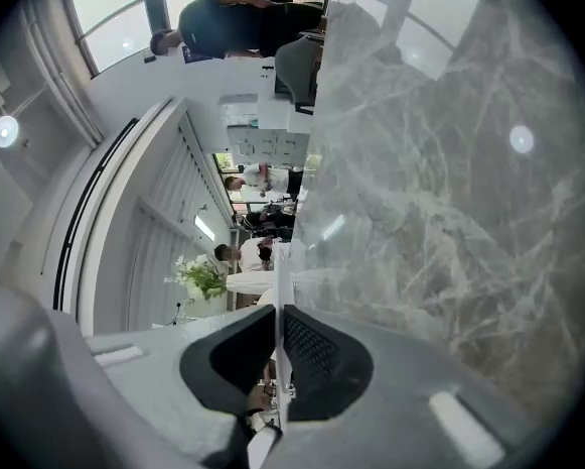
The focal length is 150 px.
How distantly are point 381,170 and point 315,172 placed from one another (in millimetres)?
163

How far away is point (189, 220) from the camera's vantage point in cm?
288.1

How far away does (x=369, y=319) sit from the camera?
11.6 centimetres

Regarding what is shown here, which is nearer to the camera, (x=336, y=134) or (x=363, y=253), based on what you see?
(x=363, y=253)

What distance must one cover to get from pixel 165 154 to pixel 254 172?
1.721 meters

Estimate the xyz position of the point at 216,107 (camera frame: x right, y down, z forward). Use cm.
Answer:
(-129.7, -224.8, 201.7)

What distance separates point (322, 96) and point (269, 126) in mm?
2518

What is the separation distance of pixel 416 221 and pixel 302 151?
3127 mm

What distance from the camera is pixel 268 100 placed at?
1.758m

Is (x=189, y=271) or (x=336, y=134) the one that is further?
(x=189, y=271)

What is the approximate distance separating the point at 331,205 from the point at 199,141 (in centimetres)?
364.7

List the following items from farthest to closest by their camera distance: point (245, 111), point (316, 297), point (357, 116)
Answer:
point (245, 111)
point (316, 297)
point (357, 116)

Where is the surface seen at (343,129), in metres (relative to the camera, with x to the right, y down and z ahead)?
(0.060, -0.119, 0.149)

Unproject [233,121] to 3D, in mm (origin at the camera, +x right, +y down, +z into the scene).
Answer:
(-982, -1922, 2109)

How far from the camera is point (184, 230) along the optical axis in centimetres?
244.8

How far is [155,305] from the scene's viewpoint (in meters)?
1.702

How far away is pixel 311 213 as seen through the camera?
0.934ft

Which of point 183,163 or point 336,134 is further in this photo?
point 183,163

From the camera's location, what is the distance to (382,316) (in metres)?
0.101

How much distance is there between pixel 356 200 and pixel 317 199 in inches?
4.52

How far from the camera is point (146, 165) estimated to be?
4.176ft

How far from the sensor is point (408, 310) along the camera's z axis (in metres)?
0.079

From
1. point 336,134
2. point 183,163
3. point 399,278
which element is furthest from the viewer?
point 183,163
